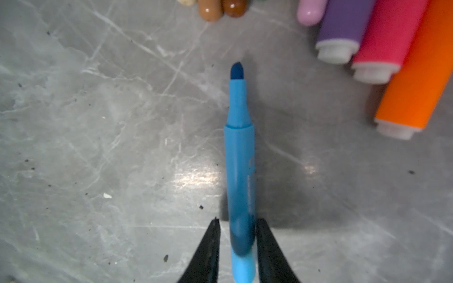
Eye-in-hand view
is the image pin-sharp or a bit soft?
A bit soft.
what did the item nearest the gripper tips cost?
Can't tell from the photo.
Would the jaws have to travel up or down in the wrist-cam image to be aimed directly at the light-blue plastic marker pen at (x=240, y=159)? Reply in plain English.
For the jaws to point directly at the light-blue plastic marker pen at (x=240, y=159), the camera frame direction is up.
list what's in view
A light-blue marker, purple, pink and orange marker-like items with white ends, some rounded brown and pink ends, black gripper tips and a grey marbled surface.
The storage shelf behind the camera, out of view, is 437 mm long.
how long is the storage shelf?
437 mm.
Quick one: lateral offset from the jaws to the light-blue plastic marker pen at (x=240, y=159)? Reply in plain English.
The lateral offset of the light-blue plastic marker pen at (x=240, y=159) from the gripper fingertips is 0.3 cm right.
